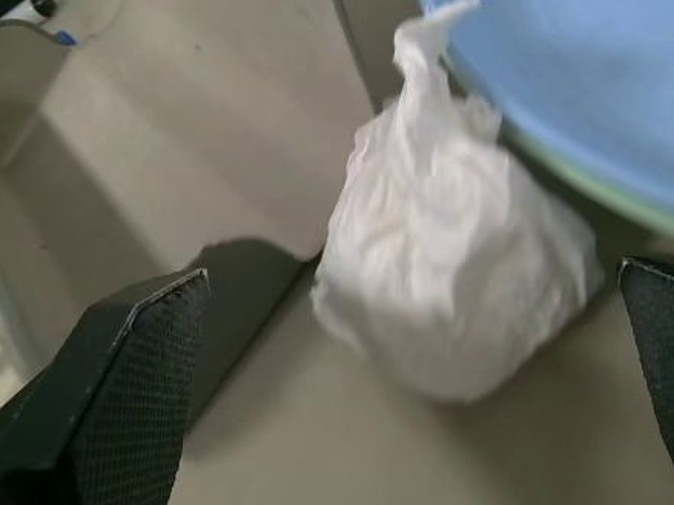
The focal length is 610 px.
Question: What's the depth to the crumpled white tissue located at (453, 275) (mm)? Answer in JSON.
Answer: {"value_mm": 90}

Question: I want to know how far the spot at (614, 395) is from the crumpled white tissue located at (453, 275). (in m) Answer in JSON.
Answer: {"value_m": 0.034}

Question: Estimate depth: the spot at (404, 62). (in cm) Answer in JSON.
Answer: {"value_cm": 9.2}

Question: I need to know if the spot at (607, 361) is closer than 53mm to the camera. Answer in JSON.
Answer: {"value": false}

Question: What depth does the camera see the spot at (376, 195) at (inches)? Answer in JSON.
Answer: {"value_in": 3.9}

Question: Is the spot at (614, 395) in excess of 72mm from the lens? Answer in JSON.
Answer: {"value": true}

